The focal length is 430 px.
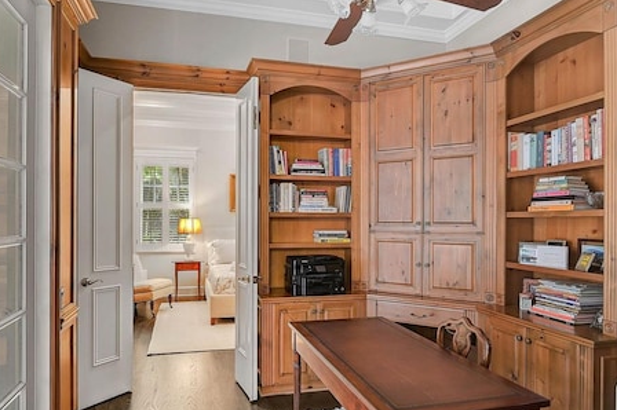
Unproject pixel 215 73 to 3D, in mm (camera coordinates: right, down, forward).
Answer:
(-786, -1100, 3606)

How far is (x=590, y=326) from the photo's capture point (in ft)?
8.06

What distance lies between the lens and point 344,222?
152 inches

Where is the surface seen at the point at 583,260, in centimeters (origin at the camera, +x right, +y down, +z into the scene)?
(161, 33, 257)

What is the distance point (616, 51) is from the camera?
7.52ft

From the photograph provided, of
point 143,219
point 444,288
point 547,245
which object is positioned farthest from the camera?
point 143,219

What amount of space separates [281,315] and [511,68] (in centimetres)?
240

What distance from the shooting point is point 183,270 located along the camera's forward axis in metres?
6.96

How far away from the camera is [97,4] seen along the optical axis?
3.39m

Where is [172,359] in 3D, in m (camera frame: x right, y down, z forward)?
(-1.32, 1.51, 4.02)

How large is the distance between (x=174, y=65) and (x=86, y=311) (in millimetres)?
2046

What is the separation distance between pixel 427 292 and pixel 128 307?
2.37 m

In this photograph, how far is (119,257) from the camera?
325 centimetres

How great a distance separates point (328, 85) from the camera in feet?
11.7

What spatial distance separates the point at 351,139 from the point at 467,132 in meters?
0.92

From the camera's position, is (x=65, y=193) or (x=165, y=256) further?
(x=165, y=256)

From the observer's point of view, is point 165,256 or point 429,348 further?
point 165,256

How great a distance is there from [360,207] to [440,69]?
1219 millimetres

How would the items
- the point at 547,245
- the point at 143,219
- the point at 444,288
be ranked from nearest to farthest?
1. the point at 547,245
2. the point at 444,288
3. the point at 143,219

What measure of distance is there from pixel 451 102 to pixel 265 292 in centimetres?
205

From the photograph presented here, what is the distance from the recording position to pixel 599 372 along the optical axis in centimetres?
220

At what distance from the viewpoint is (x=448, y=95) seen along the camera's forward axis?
130 inches
